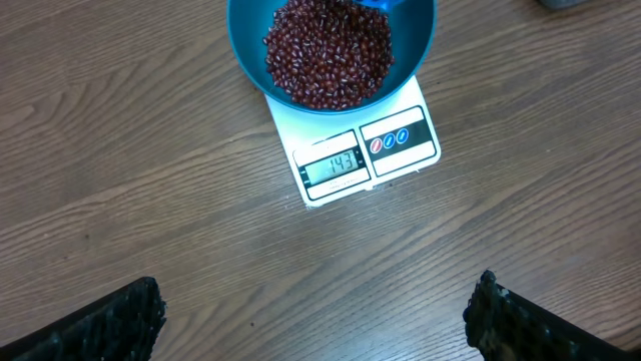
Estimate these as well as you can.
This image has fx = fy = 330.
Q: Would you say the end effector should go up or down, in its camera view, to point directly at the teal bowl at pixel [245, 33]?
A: up
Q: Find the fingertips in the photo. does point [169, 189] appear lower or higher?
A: higher
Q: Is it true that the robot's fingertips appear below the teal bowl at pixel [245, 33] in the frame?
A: yes
